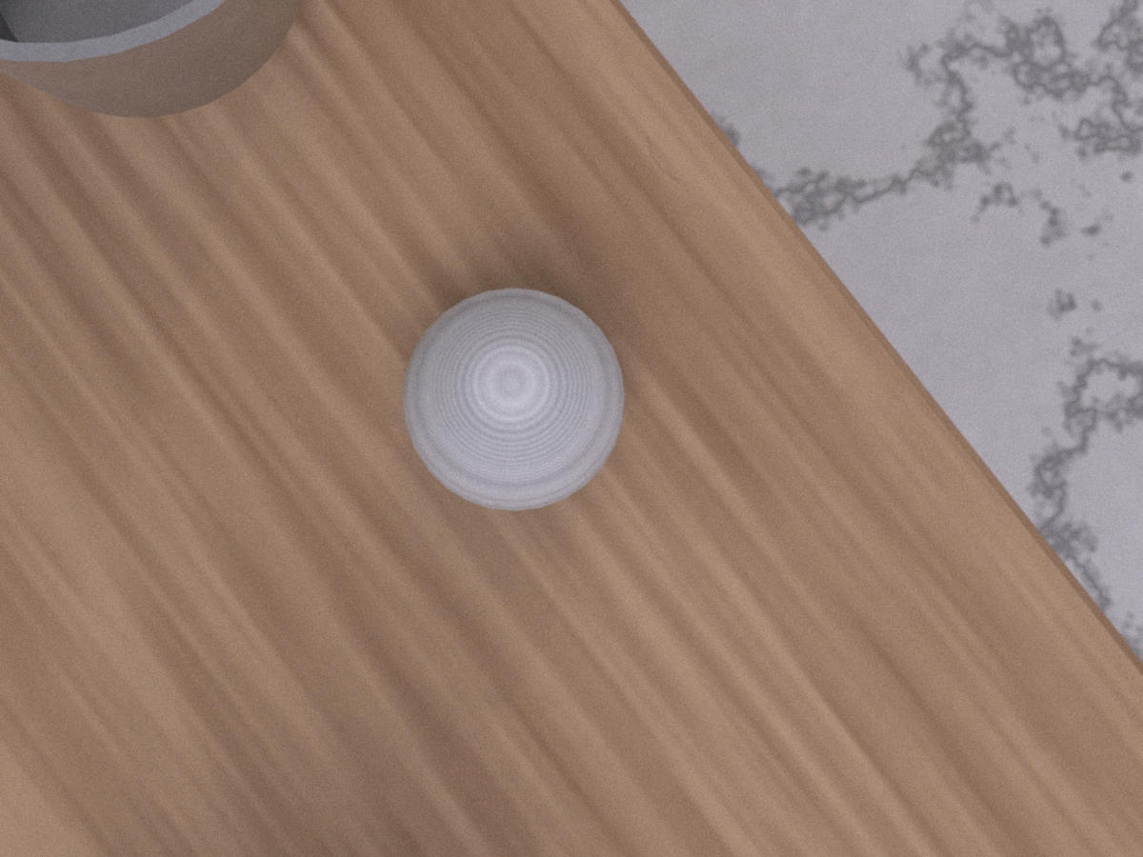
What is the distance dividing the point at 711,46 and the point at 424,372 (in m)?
0.929

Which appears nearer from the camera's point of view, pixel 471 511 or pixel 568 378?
pixel 568 378

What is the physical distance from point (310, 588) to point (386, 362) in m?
0.045

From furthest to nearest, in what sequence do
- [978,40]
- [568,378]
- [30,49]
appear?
[978,40] > [568,378] > [30,49]

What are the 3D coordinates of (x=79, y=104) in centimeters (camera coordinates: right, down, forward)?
(-9.1, -6.0, 47.9)

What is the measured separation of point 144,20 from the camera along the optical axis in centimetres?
49.2

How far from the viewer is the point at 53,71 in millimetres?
418

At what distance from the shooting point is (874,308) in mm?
1340

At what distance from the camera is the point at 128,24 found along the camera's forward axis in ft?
1.613

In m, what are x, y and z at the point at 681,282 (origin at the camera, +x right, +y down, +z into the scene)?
(0.021, -0.028, 0.489)

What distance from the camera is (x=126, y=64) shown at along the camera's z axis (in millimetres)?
418

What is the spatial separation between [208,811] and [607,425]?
0.104m

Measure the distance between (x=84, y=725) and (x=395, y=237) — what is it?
4.23 inches

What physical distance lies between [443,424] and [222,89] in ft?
0.276

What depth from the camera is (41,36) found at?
49.1 cm

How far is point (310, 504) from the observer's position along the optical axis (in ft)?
1.587

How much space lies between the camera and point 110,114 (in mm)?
492

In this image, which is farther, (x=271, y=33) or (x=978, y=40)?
(x=978, y=40)

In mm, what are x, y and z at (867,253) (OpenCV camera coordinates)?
(153, -90, 1344)

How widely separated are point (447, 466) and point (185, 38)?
8.9 centimetres

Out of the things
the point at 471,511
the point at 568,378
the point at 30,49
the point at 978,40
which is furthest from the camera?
the point at 978,40

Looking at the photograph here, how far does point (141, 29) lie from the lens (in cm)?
40.5

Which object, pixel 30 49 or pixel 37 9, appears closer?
pixel 30 49
